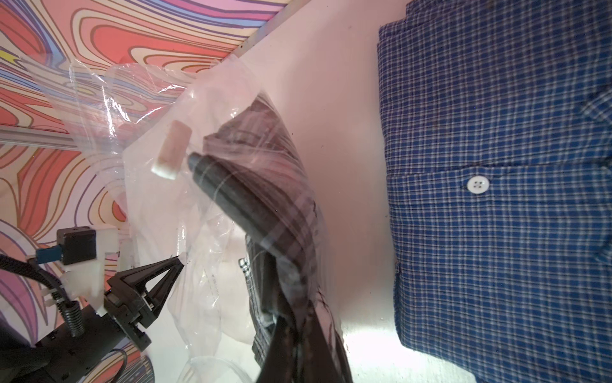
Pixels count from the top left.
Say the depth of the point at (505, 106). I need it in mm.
148 mm

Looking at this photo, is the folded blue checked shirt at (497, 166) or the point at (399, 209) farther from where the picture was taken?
the point at (399, 209)

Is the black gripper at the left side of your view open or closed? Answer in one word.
Open

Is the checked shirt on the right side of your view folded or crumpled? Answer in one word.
Folded

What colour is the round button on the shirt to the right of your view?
The button is white.

